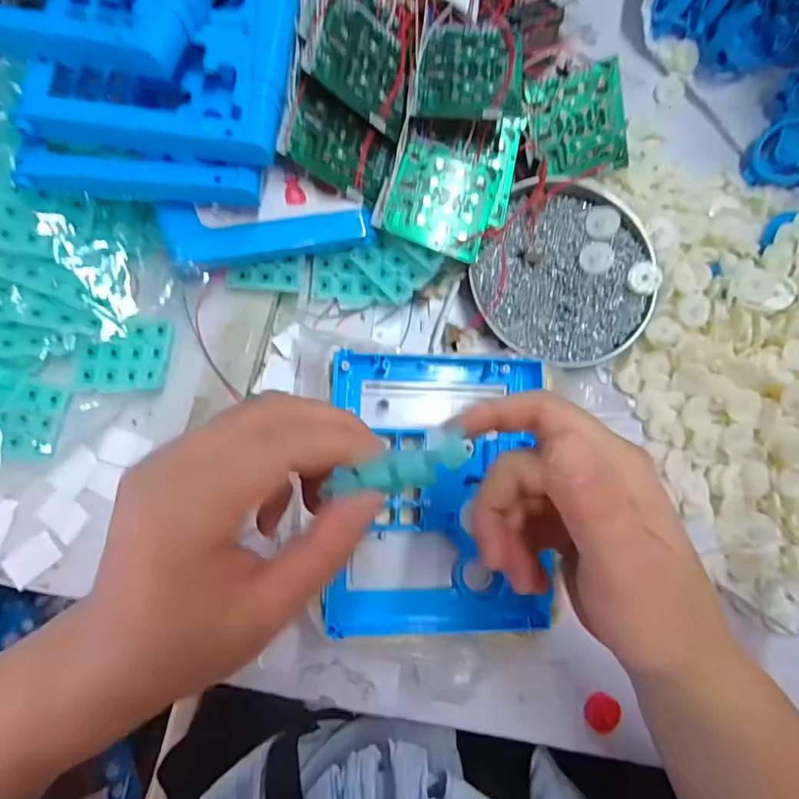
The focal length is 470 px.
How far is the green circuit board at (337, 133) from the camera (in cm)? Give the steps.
Endpoints: (289, 108), (384, 181)
Real size ≈ 7.7 cm
Apparent size = sqrt((384 - 289)^2 + (181 - 108)^2) = 120 px
Distance from the camera = focal length * real size / apparent size = 470 * 7.7 / 120 = 30.2 cm
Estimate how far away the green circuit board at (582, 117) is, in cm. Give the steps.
Endpoints: (570, 70), (583, 175)
Real size ≈ 7.6 cm
Apparent size = sqrt((583 - 570)^2 + (175 - 70)^2) = 106 px
Distance from the camera = focal length * real size / apparent size = 470 * 7.6 / 106 = 33.7 cm
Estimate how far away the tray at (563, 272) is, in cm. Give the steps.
Endpoints: (467, 272), (661, 272)
Real size ≈ 14.0 cm
Apparent size = 661 - 467 = 194 px
Distance from the camera = focal length * real size / apparent size = 470 * 14.0 / 194 = 33.9 cm
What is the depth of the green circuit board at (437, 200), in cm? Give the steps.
Endpoints: (457, 149), (424, 248)
Real size ≈ 7.1 cm
Apparent size = sqrt((457 - 424)^2 + (248 - 149)^2) = 104 px
Distance from the camera = focal length * real size / apparent size = 470 * 7.1 / 104 = 32.1 cm
